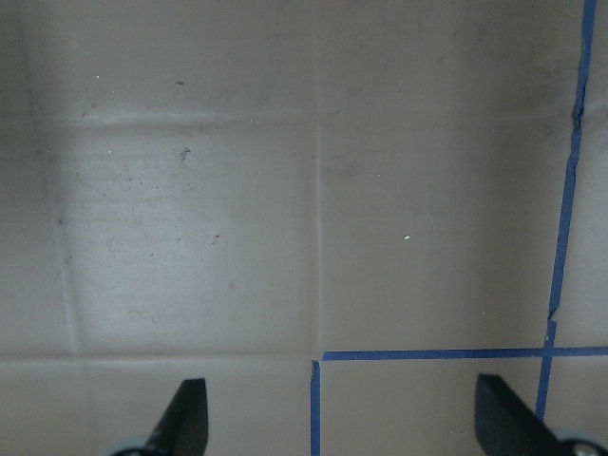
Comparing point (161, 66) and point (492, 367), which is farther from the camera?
point (492, 367)

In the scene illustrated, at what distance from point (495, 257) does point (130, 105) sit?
0.362 metres

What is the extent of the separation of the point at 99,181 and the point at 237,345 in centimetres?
20.4

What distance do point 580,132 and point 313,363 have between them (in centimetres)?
32.9

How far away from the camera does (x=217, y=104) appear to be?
0.387 m

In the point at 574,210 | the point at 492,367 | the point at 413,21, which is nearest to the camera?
the point at 413,21

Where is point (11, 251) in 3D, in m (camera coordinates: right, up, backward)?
(-0.278, -0.021, -0.416)

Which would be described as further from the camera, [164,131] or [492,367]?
[492,367]

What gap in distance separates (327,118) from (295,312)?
0.186 m

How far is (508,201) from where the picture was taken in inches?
16.00

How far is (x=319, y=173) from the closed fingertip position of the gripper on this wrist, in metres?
0.264

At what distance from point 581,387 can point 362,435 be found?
231mm

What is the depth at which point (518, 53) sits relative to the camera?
37.7cm

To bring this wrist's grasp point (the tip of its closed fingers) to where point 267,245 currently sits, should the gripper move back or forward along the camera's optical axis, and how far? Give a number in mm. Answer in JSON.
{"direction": "forward", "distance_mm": 256}

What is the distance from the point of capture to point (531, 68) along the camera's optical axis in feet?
1.246

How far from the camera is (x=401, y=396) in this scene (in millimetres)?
453

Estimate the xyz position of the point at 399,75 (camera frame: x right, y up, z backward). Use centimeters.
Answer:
(8.2, 13.3, -38.2)

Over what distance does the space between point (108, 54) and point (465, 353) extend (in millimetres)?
434

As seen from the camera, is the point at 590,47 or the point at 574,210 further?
the point at 574,210

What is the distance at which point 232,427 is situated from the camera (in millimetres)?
463

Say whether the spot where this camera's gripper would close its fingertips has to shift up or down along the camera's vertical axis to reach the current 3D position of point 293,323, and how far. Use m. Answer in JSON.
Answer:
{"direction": "down", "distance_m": 0.035}

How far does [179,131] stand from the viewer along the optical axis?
0.393m

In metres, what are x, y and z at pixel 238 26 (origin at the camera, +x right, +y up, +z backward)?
(-0.056, 0.172, -0.373)

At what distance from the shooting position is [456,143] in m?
0.395

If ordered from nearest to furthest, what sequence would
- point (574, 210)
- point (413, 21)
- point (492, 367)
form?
point (413, 21) < point (574, 210) < point (492, 367)

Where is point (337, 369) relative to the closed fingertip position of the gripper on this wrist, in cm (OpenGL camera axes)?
(2.1, -8.4, -28.6)

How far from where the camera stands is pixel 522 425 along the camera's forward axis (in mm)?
113
